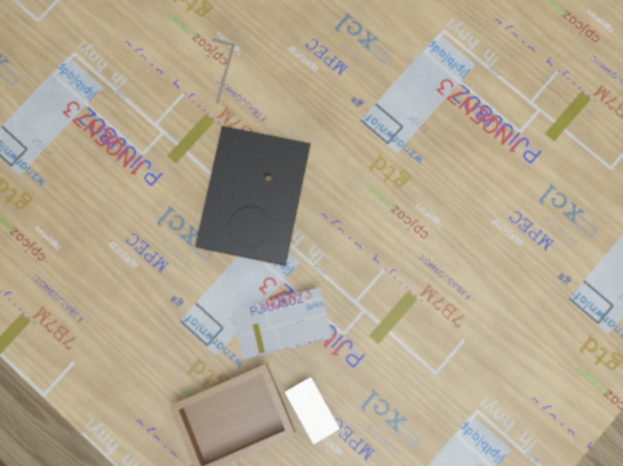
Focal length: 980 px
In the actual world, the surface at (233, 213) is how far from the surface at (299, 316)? 137 millimetres.
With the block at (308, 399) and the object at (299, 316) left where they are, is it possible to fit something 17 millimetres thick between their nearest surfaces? Yes.
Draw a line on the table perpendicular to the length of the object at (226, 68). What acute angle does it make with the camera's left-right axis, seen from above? 10 deg.
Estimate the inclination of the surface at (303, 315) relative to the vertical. 62 deg.
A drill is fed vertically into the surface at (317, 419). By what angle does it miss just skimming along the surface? 90 deg.
